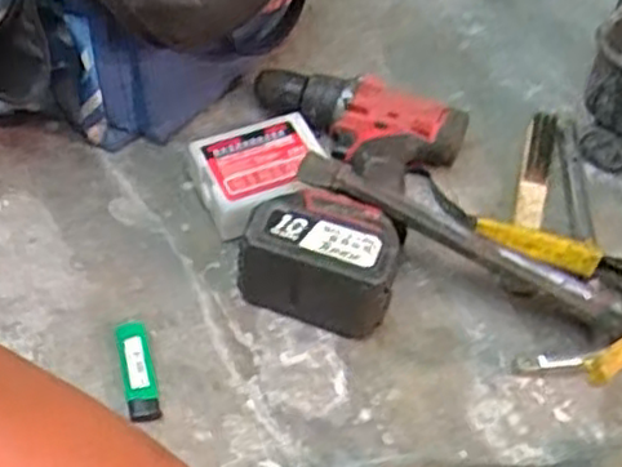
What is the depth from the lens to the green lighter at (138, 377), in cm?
63.5
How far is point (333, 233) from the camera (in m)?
0.689
